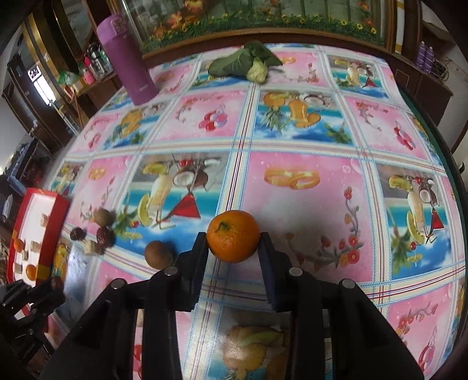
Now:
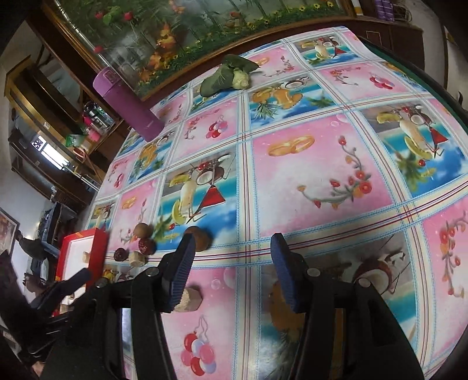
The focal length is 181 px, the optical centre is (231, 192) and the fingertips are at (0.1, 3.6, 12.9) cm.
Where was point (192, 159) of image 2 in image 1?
[176, 149]
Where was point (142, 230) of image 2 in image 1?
[103, 218]
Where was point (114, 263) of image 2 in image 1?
[70, 240]
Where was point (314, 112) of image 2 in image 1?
[328, 145]
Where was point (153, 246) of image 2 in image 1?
[112, 238]
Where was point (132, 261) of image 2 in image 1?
[88, 251]
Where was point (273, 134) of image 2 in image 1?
[276, 155]
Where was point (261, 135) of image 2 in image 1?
[262, 151]
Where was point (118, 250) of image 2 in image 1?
[75, 230]
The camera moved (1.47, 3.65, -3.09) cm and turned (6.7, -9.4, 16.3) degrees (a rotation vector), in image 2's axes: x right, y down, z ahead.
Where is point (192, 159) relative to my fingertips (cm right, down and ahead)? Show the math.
Same point in image 1: (176, 149)
Lens distortion: small
Without the rotation = (176, 149) rotated by (-6.7, 9.4, -16.3) degrees = (201, 184)
Disparity in y = 184 - 159 = 25 px
Pixels from centre = 184 - 192 = -8 px
Depth = (focal length * move down - pixels from centre * move ahead) / disparity = (181 * 3.65 - (-8) * (-3.09)) / 25 = (660.65 - 24.72) / 25 = 635.93 / 25 = 25.4 cm
Right of the camera ≈ -5.7 cm
Down from the camera ≈ -4.8 cm
Offset = (right, down, depth) - fingertips = (-5.7, -4.8, 25.4) - (0.1, 3.6, 12.9) = (-5.8, -8.4, 12.5) cm
Would closing now pinch that exact spot? no
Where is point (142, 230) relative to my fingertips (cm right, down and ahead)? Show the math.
Same point in image 1: (103, 218)
Lens distortion: too large to triangulate
Depth ≈ 21.0 cm
Right of the camera ≈ -11.6 cm
Down from the camera ≈ 4.8 cm
Offset = (right, down, depth) - fingertips = (-11.6, 4.8, 21.0) - (0.1, 3.6, 12.9) = (-11.7, 1.2, 8.1) cm
Would closing now pinch that exact spot? no
